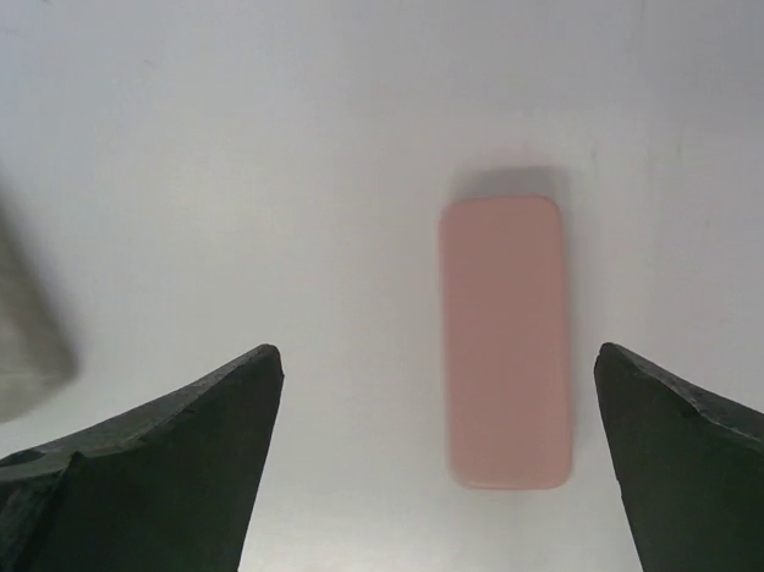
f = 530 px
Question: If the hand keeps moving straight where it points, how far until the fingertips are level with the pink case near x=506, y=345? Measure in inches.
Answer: about 3 inches

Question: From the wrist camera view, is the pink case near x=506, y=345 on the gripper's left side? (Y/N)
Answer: N

